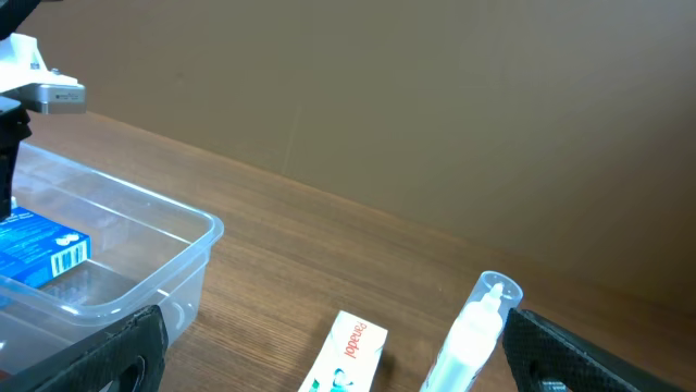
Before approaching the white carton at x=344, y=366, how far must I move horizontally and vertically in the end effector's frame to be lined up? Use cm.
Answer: 0.1 cm left, 17.4 cm down
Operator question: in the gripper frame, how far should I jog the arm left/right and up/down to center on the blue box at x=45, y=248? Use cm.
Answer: 26.1 cm left, 9.7 cm down
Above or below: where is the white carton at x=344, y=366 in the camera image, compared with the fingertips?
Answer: below
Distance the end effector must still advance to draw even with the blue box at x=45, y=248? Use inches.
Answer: 7.2 in
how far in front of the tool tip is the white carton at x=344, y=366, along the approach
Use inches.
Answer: 5.1 in
